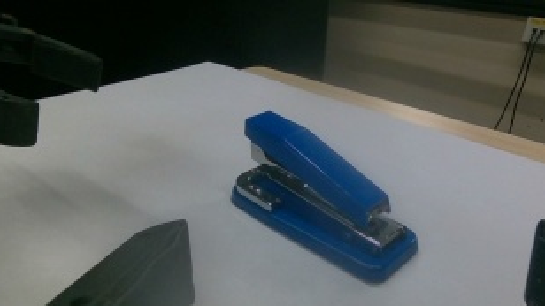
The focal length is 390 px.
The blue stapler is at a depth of 24.9 cm.
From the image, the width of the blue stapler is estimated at 5.7 cm.
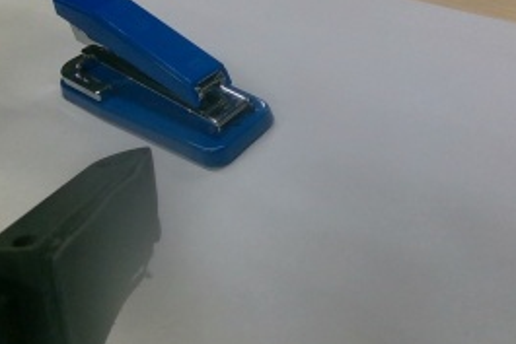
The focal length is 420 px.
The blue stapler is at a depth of 22.6 cm.
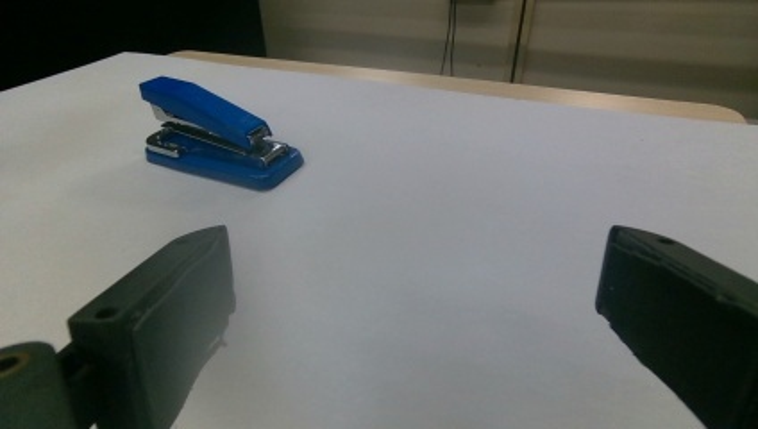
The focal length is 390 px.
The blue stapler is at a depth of 29.0 cm.
